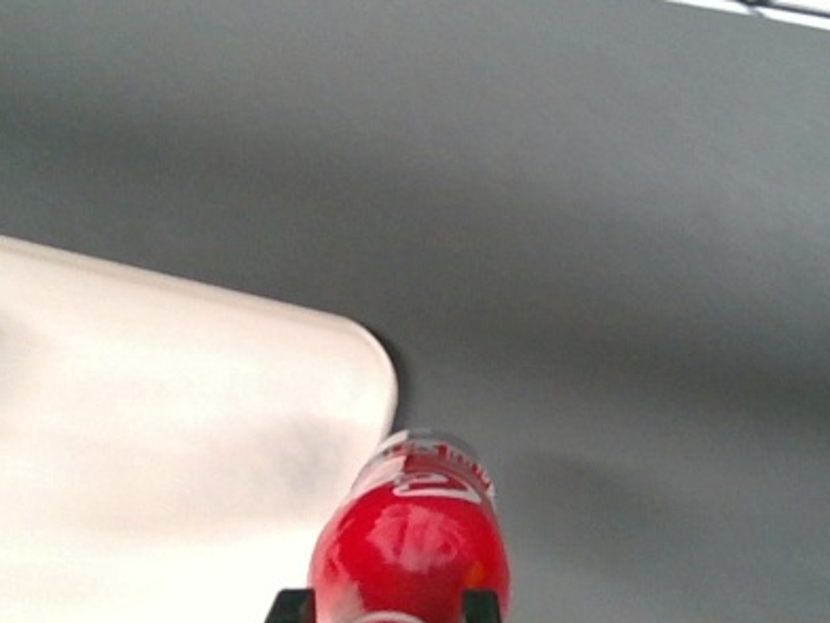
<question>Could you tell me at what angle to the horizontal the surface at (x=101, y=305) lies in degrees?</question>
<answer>1</answer>
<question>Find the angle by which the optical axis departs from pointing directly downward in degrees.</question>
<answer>2</answer>
